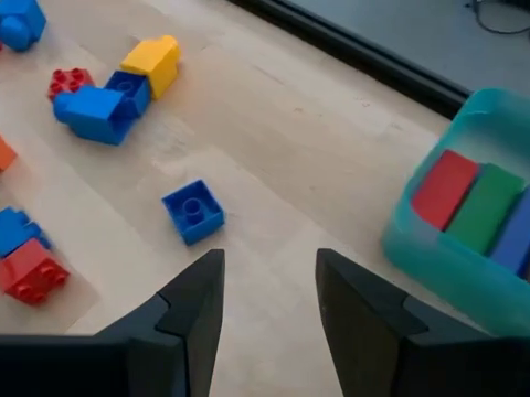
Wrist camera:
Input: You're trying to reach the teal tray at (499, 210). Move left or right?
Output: right
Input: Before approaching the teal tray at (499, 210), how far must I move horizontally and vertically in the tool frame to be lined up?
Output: 0.157 meters to the right and 0.029 meters down
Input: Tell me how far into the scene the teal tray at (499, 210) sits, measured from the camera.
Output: 0.225 meters
